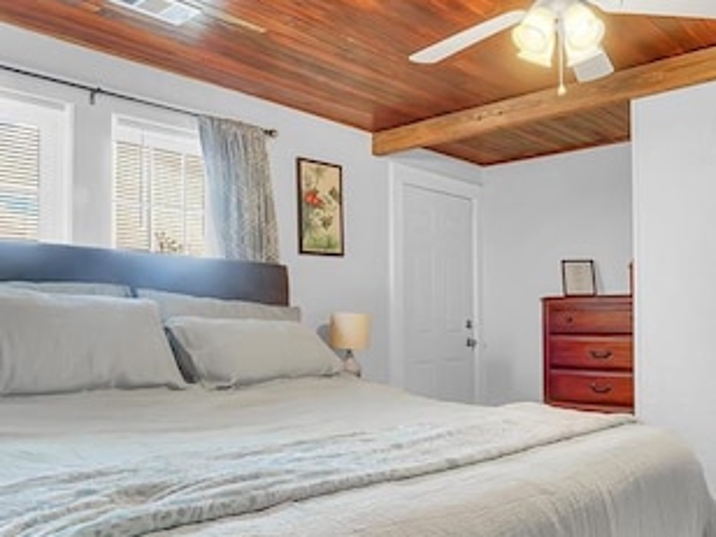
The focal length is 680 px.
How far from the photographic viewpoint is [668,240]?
10.7 feet

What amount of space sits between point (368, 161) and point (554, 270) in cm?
167

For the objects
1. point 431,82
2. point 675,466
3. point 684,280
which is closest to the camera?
point 675,466

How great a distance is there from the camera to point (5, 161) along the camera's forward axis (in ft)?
10.9

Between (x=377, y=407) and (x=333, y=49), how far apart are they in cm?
180

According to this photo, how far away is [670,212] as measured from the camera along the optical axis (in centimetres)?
327

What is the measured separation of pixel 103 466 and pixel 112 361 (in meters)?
1.11

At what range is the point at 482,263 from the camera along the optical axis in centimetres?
550

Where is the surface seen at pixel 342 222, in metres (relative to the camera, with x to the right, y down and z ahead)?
(-0.07, -0.29, 4.47)

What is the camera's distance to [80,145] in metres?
3.46

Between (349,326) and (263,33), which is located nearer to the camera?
(263,33)

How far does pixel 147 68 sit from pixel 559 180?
2.97 metres

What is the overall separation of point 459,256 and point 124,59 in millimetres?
2715

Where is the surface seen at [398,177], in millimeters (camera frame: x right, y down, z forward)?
(313, -621, 4838)

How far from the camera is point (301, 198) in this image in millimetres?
4257

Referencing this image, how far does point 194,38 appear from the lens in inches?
131

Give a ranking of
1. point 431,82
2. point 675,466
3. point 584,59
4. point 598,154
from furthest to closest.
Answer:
point 598,154 > point 431,82 > point 584,59 > point 675,466

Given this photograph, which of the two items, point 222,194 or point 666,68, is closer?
point 666,68

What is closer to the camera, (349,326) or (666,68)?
(666,68)

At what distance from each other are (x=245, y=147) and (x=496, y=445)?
2.68m

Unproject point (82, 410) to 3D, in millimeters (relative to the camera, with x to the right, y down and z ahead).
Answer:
(-829, 446, 2237)

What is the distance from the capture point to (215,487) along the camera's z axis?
126 cm

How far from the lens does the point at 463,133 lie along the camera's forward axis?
168 inches
